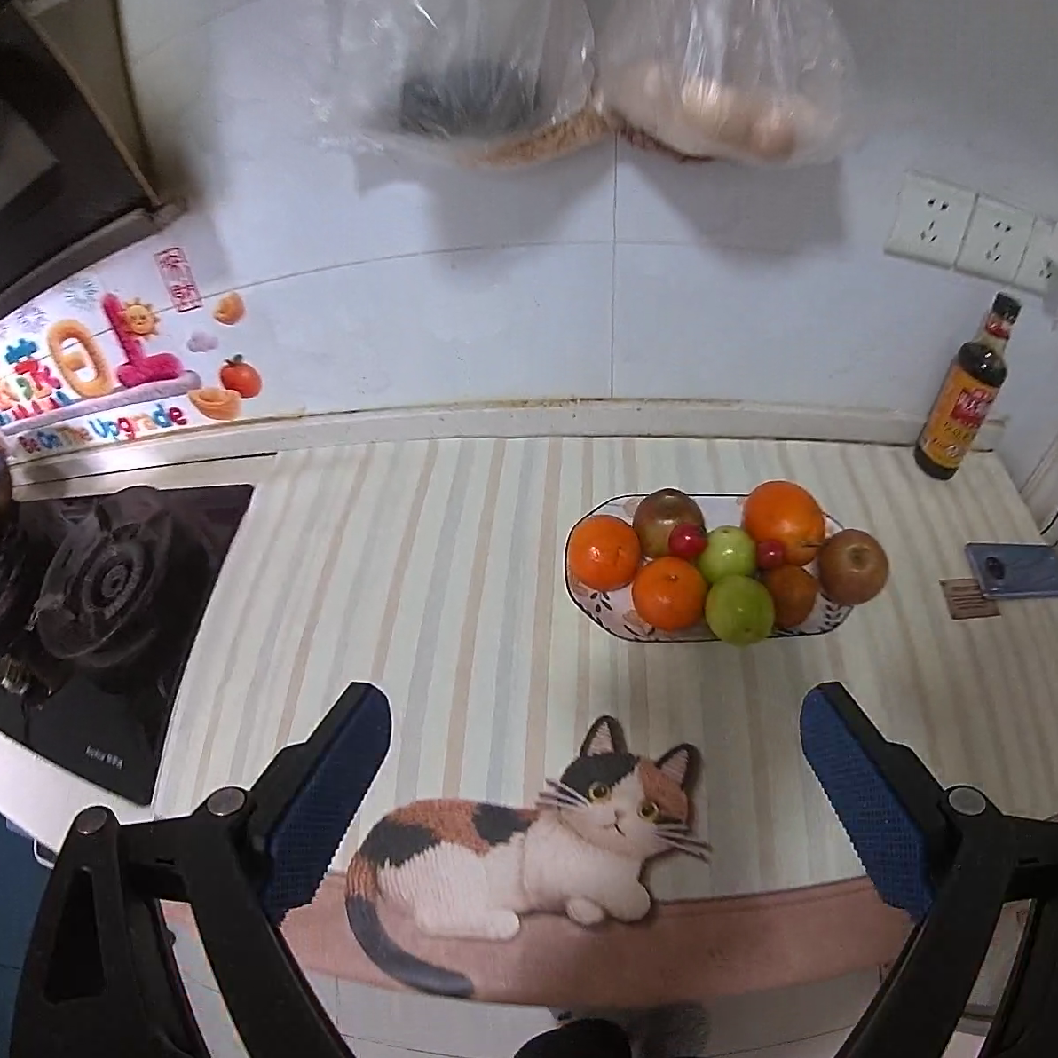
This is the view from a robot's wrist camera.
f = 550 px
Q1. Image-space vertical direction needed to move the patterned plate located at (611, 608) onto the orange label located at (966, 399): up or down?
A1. Up.

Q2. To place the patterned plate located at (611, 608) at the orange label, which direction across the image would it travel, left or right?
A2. Right.

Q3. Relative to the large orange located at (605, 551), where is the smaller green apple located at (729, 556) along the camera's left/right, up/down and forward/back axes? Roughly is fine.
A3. 4 inches to the right / 0 inches down / 0 inches back.

